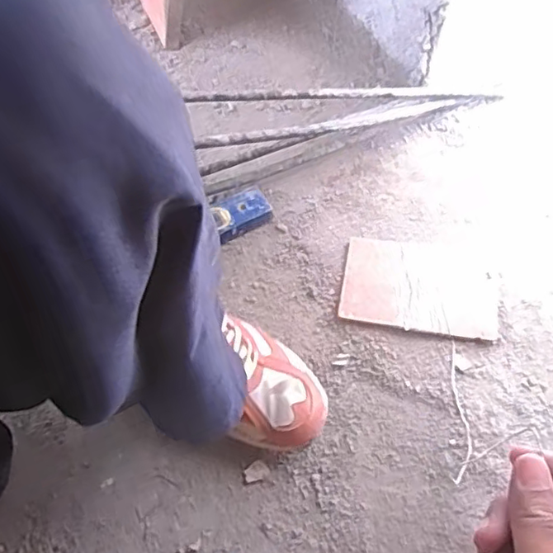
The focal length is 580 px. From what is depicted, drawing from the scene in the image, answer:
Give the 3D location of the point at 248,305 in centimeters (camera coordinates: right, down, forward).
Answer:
(-3.3, 3.5, 69.5)

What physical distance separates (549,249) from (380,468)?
37.1cm

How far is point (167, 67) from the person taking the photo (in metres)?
0.918

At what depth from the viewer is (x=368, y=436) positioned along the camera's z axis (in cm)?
60.7

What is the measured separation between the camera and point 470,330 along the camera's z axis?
65.5 cm

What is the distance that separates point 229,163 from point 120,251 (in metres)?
0.565

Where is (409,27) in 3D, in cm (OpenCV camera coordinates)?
(18.0, -33.5, 78.0)

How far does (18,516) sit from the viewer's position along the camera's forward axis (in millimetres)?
573

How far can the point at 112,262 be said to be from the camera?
0.189 m

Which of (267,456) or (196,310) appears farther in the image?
(267,456)

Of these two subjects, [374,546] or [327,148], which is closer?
[374,546]

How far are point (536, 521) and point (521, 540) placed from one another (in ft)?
0.038

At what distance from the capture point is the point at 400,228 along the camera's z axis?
0.748 meters

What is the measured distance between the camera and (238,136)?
693mm

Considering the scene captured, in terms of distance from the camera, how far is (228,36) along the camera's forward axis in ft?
3.120

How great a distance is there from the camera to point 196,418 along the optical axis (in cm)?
41.2

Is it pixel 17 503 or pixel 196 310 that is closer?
pixel 196 310

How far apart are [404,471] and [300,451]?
0.108 metres

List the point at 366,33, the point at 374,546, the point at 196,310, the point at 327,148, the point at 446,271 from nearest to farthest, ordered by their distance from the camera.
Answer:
the point at 196,310 → the point at 374,546 → the point at 446,271 → the point at 327,148 → the point at 366,33

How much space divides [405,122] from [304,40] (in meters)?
0.247

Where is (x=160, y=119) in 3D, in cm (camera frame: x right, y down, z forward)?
(-3.8, -5.2, 19.1)

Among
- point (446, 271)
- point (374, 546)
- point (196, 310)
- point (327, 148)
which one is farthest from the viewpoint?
point (327, 148)

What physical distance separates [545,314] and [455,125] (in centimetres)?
31.1
